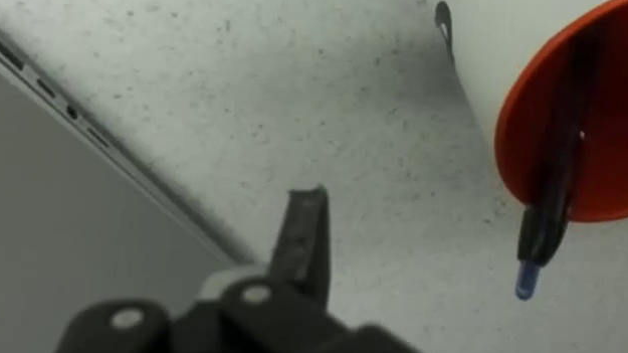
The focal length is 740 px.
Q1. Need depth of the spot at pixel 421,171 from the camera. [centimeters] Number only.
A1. 33.7

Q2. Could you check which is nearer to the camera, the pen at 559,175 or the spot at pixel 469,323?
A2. pen at 559,175

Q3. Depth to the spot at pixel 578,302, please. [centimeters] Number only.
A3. 42.7

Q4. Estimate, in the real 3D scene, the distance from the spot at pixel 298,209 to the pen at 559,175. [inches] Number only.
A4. 3.8

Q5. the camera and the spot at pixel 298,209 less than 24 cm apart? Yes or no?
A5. yes

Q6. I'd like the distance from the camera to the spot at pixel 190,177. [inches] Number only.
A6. 12.7

